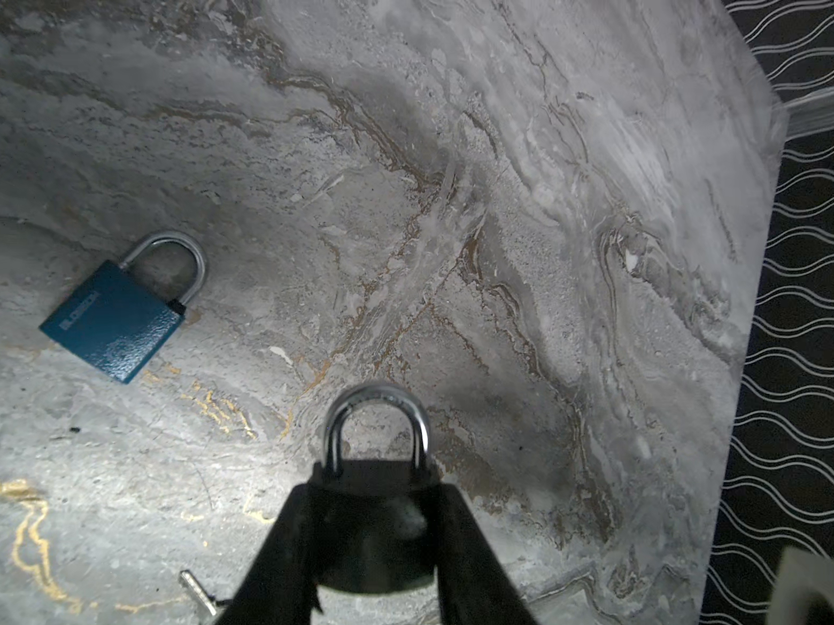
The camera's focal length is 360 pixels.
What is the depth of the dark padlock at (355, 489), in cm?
8.5
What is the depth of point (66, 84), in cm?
14.7
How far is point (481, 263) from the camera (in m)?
0.254
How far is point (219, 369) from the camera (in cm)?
17.9
